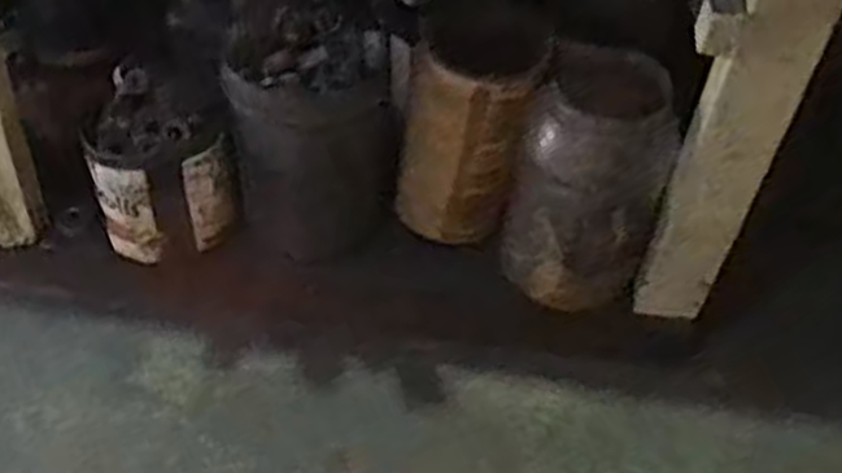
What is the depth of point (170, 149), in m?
1.02
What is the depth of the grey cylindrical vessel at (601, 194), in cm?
98.8
